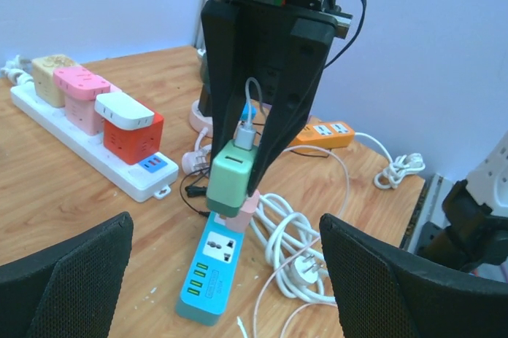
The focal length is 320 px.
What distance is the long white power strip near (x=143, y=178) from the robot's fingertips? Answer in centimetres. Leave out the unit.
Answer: 29.9
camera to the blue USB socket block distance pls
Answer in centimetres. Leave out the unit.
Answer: 32.6
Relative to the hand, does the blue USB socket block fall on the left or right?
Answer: left
